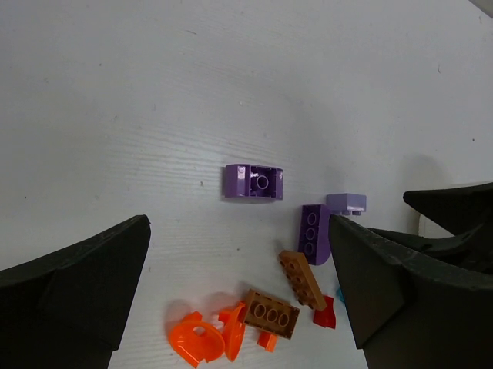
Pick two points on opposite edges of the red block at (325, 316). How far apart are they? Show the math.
Real size ≈ 3.3 cm
Endpoints: (323, 327), (329, 297)
Apparent size = √((329 − 323)² + (327 − 297)²) = 31 px
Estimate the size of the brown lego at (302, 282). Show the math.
Real size ≈ 6.4 cm
Endpoints: (288, 251), (315, 309)
Apparent size = √((315 − 288)² + (309 − 251)²) = 64 px
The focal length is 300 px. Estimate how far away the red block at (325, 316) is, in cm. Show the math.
Distance = focal length × real size / apparent size = 300 × 3.3 / 31 = 31.9 cm
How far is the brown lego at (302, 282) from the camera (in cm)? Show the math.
Distance = focal length × real size / apparent size = 300 × 6.4 / 64 = 30.0 cm
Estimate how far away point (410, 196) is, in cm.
30.8
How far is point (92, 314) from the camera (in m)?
0.097
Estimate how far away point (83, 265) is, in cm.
9.3
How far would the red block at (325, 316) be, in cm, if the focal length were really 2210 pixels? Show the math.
Distance = focal length × real size / apparent size = 2210 × 3.3 / 31 = 235.3 cm
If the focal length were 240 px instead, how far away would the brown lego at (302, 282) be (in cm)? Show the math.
Distance = focal length × real size / apparent size = 240 × 6.4 / 64 = 24.0 cm
